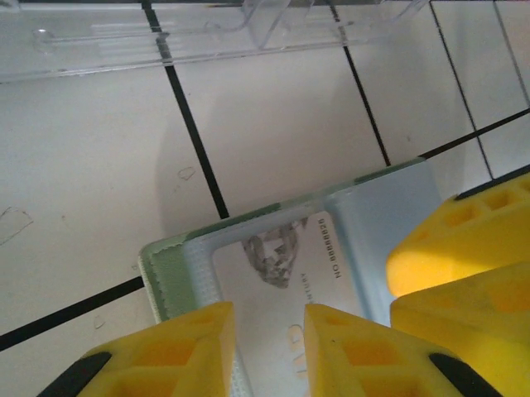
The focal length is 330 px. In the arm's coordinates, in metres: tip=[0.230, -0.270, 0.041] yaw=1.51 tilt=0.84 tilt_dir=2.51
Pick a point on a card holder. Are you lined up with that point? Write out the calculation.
Card holder: at (356, 219)
Spot straight below the gripper: (236, 312)
Gap right in the picture: about 0.061 m
Gap up in the picture: about 0.038 m
Picture right, in the arm's axes = (cos(yaw), sin(yaw)) = (cos(1.51), sin(1.51)) = (0.061, 0.998)
Picture up, in the arm's axes = (-sin(yaw), cos(yaw)) = (-0.998, 0.061)
Move = gap right * picture right + gap up * picture up = 0.061 * (0.061, 0.998) + 0.038 * (-0.998, 0.061) = (-0.034, 0.063) m
Target = tip + move = (0.230, -0.270) + (-0.034, 0.063) = (0.196, -0.207) m
Length of the move = sqrt((-0.034)^2 + 0.063^2) = 0.072 m
Lined up (within 0.02 m)? 0.072 >= 0.02, so no
